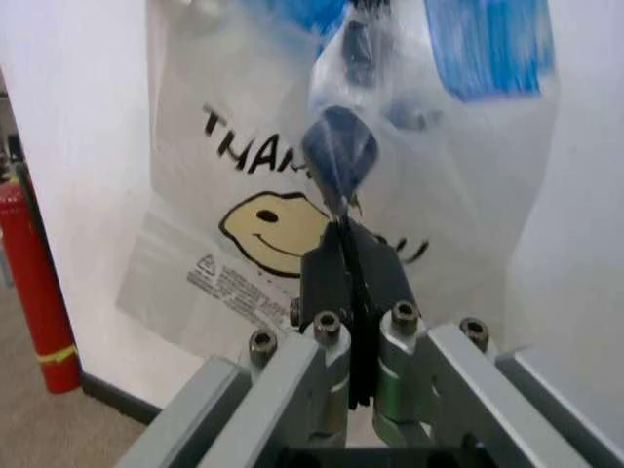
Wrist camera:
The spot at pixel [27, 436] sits 75 cm from the camera.
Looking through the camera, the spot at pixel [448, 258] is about 34 cm away.
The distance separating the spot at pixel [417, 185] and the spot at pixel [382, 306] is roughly 26 cm.
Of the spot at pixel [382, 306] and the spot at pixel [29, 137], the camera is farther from the spot at pixel [29, 137].
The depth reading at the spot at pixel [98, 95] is 56 cm.
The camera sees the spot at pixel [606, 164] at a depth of 28 cm.
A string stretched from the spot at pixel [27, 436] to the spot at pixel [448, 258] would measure 99 cm.
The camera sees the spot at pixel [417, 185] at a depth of 33 cm.
